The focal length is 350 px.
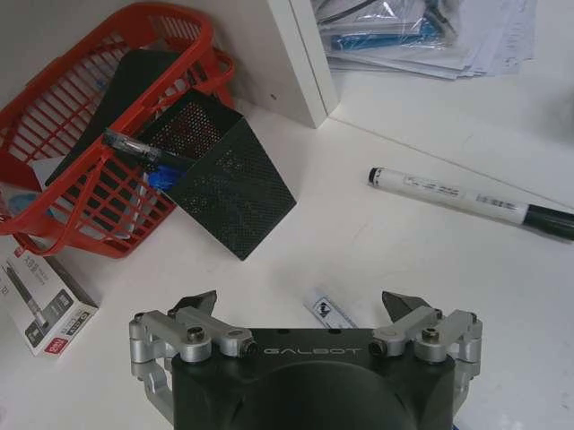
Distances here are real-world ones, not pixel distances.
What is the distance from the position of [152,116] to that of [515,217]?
257 mm

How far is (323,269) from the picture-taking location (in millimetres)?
257

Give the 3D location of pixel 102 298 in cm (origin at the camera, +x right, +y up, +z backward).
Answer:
(-16.2, -7.3, -31.2)

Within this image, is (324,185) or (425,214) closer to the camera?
(425,214)

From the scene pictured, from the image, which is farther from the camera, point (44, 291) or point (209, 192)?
point (44, 291)

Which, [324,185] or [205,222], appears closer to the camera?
[205,222]

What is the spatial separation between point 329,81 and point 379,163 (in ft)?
0.28

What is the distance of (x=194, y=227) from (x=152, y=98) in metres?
0.12

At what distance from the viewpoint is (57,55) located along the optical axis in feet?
1.12

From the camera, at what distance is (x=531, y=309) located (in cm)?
20.3

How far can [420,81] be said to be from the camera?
31.4cm

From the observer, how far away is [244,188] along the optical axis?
0.792 feet

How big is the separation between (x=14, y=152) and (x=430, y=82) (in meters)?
0.40

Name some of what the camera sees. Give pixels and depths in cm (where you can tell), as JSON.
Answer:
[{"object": "white box", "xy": [40, 300], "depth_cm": 30.9}, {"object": "red basket", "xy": [98, 134]}, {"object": "white pen", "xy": [329, 311], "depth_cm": 23.2}, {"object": "black mesh pen holder", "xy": [224, 170]}, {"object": "black-capped pen", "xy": [466, 204], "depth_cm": 23.5}]

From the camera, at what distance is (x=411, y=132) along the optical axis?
0.957 ft

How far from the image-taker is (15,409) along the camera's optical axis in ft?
0.94

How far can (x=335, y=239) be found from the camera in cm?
26.6

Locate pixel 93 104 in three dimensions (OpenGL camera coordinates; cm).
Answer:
(-20.2, 12.2, -37.1)
